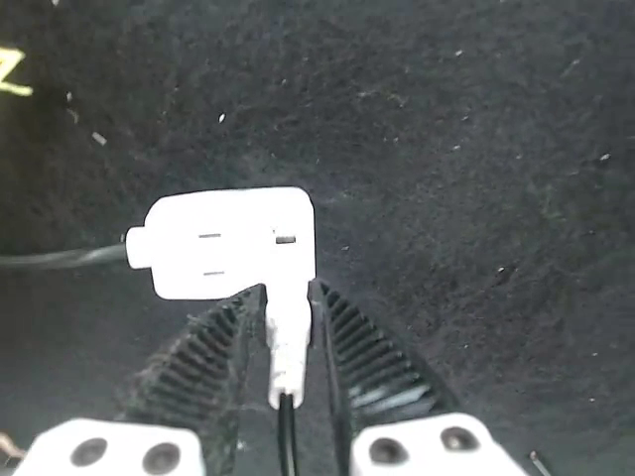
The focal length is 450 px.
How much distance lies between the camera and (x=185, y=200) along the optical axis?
0.14 m

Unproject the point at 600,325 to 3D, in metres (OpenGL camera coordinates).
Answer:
(0.102, -0.033, -0.159)

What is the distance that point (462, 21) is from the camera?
110 millimetres

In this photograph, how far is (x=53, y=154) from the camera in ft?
0.47

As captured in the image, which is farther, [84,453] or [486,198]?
[486,198]

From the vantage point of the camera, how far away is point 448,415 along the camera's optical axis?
3.19 inches

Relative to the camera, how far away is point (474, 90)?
119mm

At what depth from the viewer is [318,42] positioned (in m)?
0.12

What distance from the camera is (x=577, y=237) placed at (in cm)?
14.1

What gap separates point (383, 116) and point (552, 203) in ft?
0.19

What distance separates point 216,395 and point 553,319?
0.13 meters

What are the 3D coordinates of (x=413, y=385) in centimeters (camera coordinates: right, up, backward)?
(2.0, -3.0, -8.9)

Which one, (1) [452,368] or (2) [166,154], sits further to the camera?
(1) [452,368]

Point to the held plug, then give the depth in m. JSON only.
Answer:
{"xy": [227, 244], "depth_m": 0.134}

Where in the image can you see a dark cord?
[61,260]

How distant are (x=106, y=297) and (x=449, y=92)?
14.1 cm

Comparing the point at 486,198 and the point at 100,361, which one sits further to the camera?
the point at 100,361

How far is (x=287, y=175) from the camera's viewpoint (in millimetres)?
138

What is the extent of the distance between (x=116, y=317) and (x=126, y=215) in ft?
0.16
